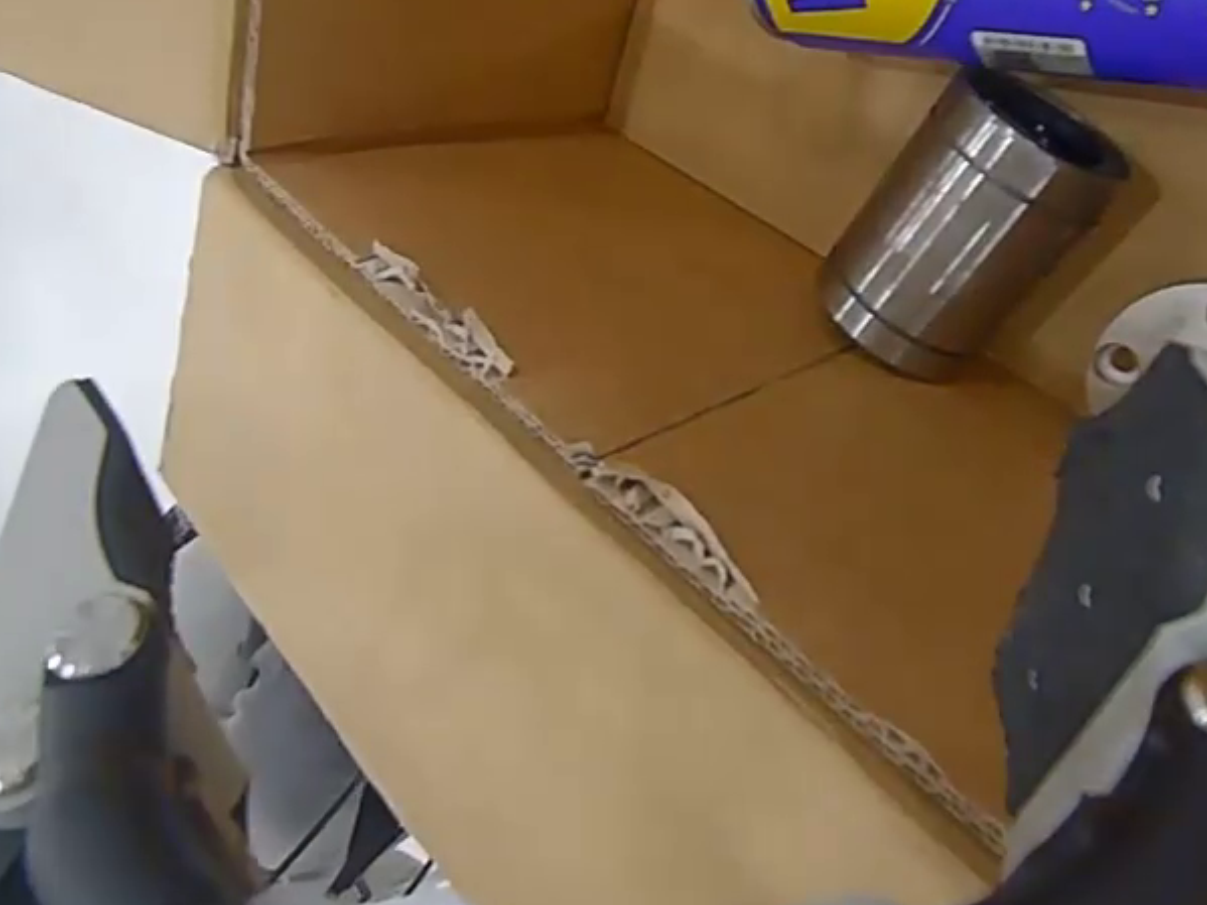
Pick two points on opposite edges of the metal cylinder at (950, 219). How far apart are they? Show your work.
Physical span ≈ 4.8 cm
Endpoints: (887, 173), (1037, 282)
Apparent span = √((1037 - 887)² + (282 - 173)²) = 185 px
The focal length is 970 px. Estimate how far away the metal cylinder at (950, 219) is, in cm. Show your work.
Distance = focal length × physical span / apparent span = 970 × 4.8 / 185 = 25.2 cm
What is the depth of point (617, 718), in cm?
19.2
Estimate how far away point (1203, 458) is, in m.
0.081
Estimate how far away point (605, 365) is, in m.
0.230
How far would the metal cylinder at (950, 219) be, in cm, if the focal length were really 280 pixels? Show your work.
Distance = focal length × physical span / apparent span = 280 × 4.8 / 185 = 7.3 cm
